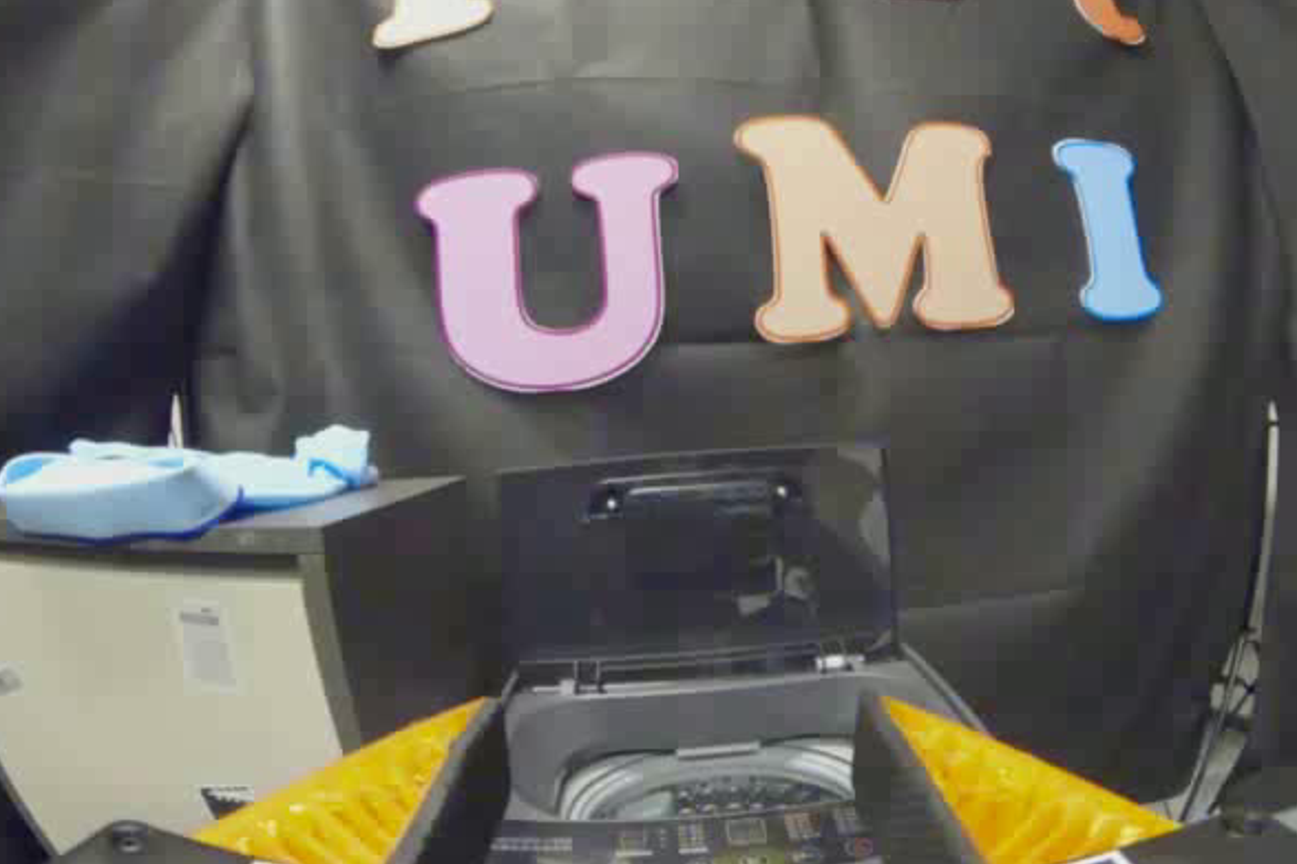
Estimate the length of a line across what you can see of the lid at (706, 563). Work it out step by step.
Actual size ~ 33.3 cm
Edge pixels: (503, 575), (889, 553)
Apparent size = sqrt((889 - 503)**2 + (575 - 553)**2) = 387 px
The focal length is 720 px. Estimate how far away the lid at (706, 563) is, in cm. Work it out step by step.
Distance = focal length * actual size / apparent size = 720 * 33.3 / 387 = 62.0 cm
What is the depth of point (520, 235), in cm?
77.1
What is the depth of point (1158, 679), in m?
0.826
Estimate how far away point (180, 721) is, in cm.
29.1
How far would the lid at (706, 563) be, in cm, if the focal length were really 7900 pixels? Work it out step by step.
Distance = focal length * actual size / apparent size = 7900 * 33.3 / 387 = 679.8 cm
